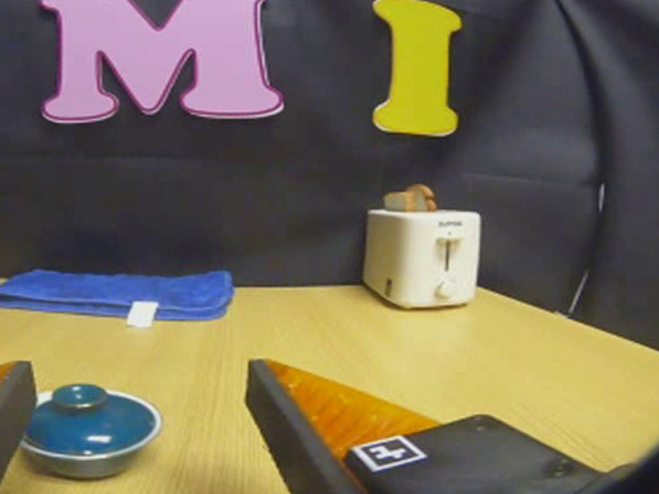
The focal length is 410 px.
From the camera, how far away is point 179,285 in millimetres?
572

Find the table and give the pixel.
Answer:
[483, 362]

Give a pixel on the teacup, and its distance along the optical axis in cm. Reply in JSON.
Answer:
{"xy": [92, 433], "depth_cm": 14.0}

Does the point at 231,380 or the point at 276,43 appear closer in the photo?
the point at 231,380

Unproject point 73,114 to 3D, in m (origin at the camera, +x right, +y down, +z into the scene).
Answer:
(-0.352, -0.226, 0.464)

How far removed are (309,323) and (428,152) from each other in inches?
15.83

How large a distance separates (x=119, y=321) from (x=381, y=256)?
1.286 feet

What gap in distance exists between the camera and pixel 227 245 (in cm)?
62.0

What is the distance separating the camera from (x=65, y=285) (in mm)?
479

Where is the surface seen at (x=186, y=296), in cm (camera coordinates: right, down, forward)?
(-19.5, 7.7, 52.3)

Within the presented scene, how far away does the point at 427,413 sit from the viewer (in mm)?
270

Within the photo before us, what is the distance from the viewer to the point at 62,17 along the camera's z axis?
15.72 inches

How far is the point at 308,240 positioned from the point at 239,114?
0.25m

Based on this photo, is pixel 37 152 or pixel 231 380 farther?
pixel 37 152

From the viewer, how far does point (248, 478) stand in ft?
0.59

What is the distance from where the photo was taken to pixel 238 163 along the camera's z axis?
58.0 cm

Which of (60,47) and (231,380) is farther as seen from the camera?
(60,47)

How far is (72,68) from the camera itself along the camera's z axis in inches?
17.20

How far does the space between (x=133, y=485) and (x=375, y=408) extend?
138 millimetres
